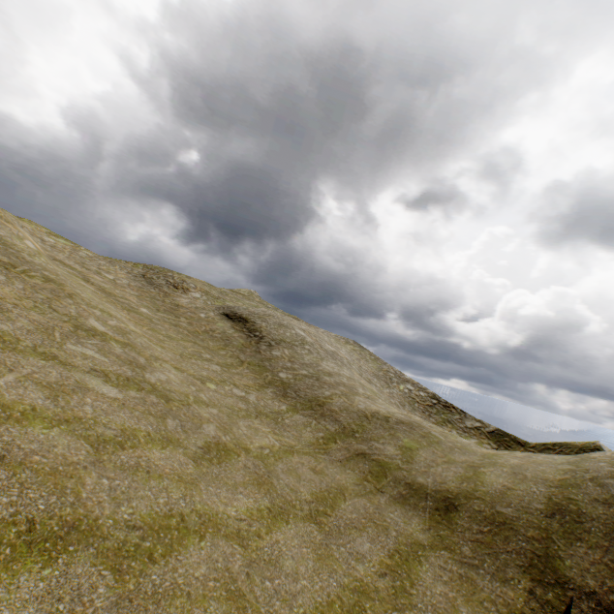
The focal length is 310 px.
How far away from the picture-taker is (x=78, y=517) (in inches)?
241

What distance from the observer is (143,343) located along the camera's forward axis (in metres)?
15.9

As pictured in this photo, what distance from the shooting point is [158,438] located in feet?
32.3

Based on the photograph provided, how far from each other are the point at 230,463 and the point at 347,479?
5180 millimetres

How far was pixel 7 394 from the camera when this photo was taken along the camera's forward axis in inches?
294

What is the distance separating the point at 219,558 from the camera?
7.12 meters

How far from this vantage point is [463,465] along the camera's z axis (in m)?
14.7

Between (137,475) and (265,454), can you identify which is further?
(265,454)

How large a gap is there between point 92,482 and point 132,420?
2.99 m

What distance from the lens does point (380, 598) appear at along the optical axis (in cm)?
798

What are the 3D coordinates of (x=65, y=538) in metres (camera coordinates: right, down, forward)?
(-4.45, 4.29, 5.69)

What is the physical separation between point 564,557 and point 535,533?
2.89 feet

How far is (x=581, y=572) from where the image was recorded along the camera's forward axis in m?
9.18

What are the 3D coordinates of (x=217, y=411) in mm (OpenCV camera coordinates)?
(-4073, 4771, 14078)

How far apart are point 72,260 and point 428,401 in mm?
40949

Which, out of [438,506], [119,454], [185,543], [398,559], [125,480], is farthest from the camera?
[438,506]

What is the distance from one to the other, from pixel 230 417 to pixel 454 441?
520 inches

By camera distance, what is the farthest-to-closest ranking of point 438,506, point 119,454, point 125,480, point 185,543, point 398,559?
point 438,506 → point 398,559 → point 119,454 → point 125,480 → point 185,543

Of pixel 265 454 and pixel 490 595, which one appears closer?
pixel 490 595

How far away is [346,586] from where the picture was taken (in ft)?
26.2

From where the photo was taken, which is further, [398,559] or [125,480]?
[398,559]

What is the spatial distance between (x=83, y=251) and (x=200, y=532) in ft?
124

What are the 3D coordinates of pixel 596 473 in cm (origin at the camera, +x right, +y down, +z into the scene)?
(1190, 686, 1277)
